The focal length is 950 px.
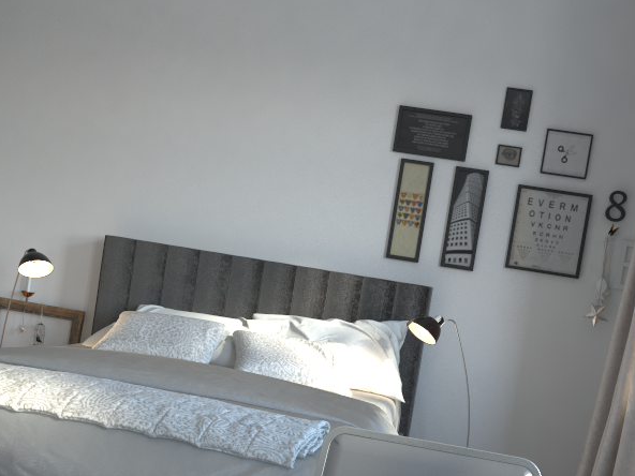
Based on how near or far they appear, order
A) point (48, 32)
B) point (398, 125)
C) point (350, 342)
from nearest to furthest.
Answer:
point (350, 342)
point (398, 125)
point (48, 32)

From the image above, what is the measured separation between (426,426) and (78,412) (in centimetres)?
235

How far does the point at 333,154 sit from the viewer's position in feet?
16.0

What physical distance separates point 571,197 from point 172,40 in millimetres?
2192

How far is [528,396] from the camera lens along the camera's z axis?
4.62 metres

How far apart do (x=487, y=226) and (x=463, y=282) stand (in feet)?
0.99

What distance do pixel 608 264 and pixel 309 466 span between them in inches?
96.9

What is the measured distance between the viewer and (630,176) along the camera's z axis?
458 centimetres

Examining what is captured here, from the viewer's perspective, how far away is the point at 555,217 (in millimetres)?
4635

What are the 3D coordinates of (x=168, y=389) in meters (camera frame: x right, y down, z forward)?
(-0.54, 0.56, 3.49)

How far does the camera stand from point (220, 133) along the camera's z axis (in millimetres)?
5003

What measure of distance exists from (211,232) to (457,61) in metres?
1.52

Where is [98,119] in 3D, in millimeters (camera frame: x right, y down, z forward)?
(-1138, -611, 5141)

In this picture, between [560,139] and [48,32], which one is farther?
[48,32]

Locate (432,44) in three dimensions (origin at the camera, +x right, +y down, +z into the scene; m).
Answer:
(0.58, -0.96, 4.81)

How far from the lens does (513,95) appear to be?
471 centimetres

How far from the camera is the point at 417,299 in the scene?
15.1ft

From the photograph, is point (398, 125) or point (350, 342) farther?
point (398, 125)

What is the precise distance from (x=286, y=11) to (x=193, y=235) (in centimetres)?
123

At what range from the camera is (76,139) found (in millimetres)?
5157

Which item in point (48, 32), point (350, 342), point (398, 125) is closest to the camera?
point (350, 342)

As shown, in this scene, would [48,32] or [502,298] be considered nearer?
[502,298]

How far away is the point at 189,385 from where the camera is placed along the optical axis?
3475 millimetres
